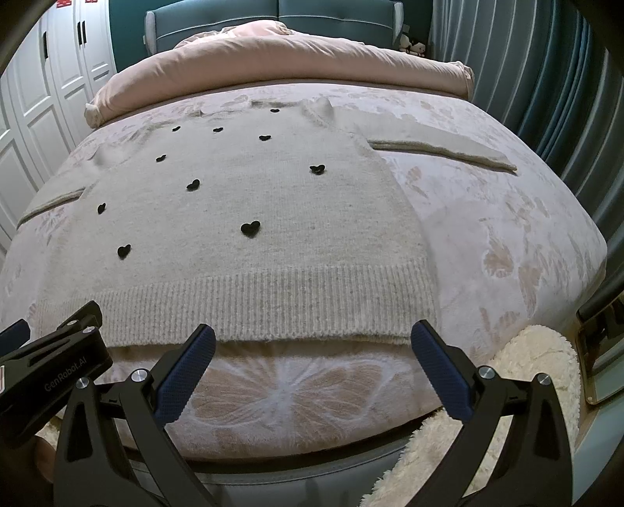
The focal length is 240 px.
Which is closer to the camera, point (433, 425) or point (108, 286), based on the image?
point (433, 425)

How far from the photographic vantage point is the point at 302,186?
0.927ft

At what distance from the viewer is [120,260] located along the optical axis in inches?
8.11

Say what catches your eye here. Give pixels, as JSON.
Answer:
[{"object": "fluffy cream rug", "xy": [526, 374]}]

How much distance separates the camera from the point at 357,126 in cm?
42.1

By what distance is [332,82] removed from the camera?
67.1 centimetres

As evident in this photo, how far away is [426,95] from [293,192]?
2.777 ft

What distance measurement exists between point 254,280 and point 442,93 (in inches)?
46.55

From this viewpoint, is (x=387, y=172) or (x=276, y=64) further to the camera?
(x=276, y=64)

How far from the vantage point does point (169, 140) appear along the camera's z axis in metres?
0.385

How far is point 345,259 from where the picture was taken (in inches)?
8.51

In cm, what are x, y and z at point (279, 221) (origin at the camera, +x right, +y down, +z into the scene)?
(-3.3, -3.4, 24.4)

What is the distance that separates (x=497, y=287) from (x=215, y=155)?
43.5 cm

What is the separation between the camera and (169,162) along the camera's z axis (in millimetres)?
329

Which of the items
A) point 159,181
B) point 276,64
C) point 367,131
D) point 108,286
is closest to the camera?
point 108,286

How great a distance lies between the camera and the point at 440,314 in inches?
7.67

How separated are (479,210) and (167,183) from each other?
465 mm

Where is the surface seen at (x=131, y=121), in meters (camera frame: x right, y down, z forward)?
(-0.562, -0.415, 0.496)
